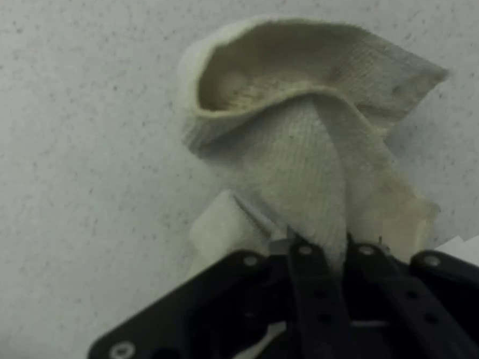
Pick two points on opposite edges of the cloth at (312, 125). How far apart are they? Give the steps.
Actual span ≈ 8.0 cm
Endpoints: (309, 20), (317, 243)
Apparent span = √((317 - 309)² + (243 - 20)²) = 223 px
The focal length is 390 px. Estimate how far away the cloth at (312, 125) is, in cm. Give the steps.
Depth = focal length × actual span / apparent span = 390 × 8.0 / 223 = 14.0 cm
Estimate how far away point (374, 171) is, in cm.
16.8
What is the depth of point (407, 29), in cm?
19.3
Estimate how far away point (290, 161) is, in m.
0.144
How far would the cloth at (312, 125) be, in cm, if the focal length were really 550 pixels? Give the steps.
Depth = focal length × actual span / apparent span = 550 × 8.0 / 223 = 19.7 cm
